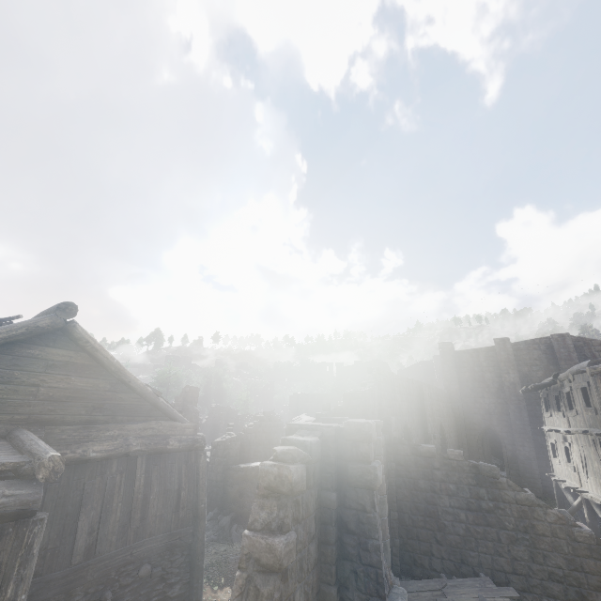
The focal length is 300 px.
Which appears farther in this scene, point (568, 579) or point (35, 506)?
point (568, 579)

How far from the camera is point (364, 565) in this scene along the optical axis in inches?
247

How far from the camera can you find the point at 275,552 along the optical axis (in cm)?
482

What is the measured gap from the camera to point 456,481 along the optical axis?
1345 cm

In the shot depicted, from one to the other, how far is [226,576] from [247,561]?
34.3ft

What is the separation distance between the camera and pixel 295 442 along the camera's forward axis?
21.4ft

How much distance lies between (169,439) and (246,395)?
4495 centimetres

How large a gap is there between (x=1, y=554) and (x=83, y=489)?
1562mm

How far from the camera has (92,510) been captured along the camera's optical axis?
718 cm

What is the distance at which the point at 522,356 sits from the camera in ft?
89.9

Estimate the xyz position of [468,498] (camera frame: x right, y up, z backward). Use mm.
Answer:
(7295, -8603, -13078)

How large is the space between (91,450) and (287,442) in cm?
495

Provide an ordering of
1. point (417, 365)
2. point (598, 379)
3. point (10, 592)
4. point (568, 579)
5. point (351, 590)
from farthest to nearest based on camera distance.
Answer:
1. point (417, 365)
2. point (598, 379)
3. point (568, 579)
4. point (351, 590)
5. point (10, 592)

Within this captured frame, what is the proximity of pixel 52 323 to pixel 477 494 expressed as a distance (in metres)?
16.7

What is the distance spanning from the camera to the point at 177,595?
8.20 m

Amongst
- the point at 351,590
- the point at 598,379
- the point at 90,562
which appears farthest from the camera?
the point at 598,379

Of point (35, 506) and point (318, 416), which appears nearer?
point (35, 506)

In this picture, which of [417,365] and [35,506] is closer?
[35,506]

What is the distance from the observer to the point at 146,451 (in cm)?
835

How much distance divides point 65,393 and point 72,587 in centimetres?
412

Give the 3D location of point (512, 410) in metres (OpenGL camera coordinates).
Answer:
(18.56, -9.67, -26.34)

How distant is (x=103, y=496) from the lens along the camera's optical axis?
24.3 feet

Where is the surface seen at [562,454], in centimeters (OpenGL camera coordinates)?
(1542, -908, -1766)
